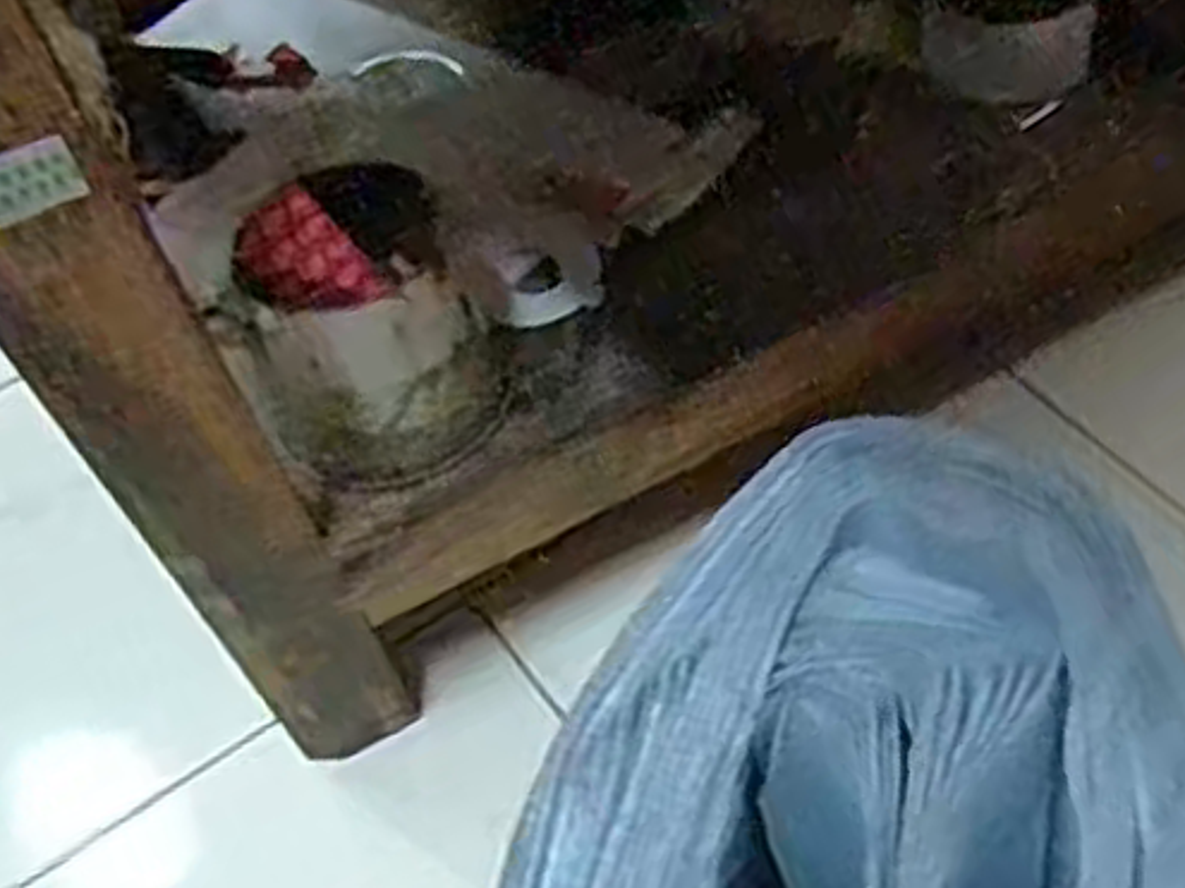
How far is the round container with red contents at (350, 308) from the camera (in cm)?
55.6
